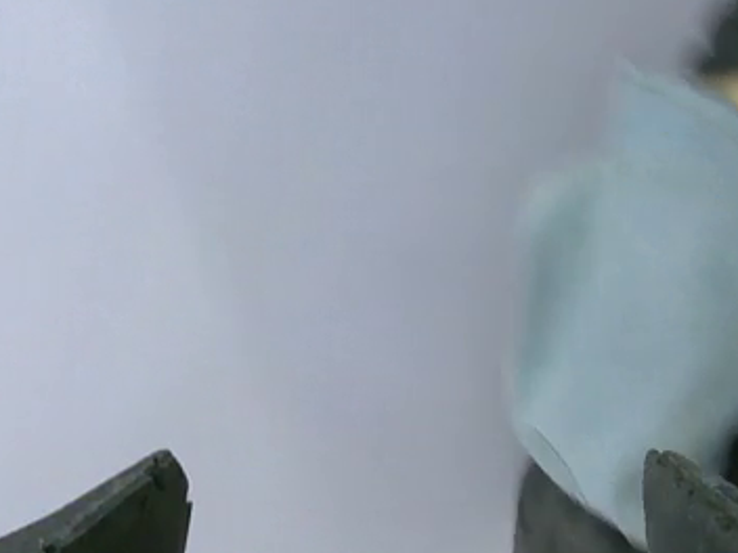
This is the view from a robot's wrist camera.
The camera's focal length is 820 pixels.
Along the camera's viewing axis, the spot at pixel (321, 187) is 62.4 cm out.
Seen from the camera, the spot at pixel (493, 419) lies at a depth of 66.9 cm.
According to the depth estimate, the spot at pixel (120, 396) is 58.1 cm from the camera.
